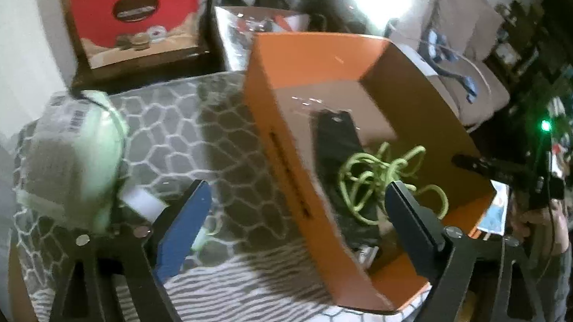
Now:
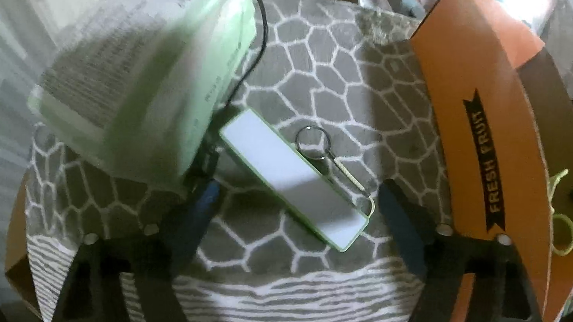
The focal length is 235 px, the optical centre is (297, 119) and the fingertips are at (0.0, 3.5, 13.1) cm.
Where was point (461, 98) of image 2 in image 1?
[268, 132]
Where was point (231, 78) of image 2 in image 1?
[120, 161]
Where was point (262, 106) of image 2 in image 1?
[140, 174]
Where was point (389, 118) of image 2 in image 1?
[223, 160]
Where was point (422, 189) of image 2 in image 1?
[259, 203]
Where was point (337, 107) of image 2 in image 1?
[185, 163]
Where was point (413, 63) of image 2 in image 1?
[244, 111]
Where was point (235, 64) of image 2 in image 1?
[119, 152]
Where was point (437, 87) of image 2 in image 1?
[259, 125]
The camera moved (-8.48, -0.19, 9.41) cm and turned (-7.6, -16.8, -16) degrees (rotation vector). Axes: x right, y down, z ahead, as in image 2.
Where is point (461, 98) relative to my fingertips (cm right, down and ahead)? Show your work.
In image 1: (268, 132)
Lens distortion: too large to triangulate
Estimated depth ≈ 15.2 cm
Right of the camera ≈ 13.0 cm
Down from the camera ≈ -1.7 cm
Offset = (right, down, depth) − fingertips = (13.0, -1.7, 15.2) − (0.0, 3.5, 13.1) = (13.0, -5.2, 2.1) cm
Between the fingers? no
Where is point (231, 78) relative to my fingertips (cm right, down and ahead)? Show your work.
In image 1: (120, 161)
Lens distortion: too large to triangulate
Estimated depth ≈ 15.3 cm
Right of the camera ≈ -4.5 cm
Down from the camera ≈ -2.8 cm
Offset = (right, down, depth) − fingertips = (-4.5, -2.8, 15.3) − (0.0, 3.5, 13.1) = (-4.5, -6.3, 2.2) cm
Between the fingers? no
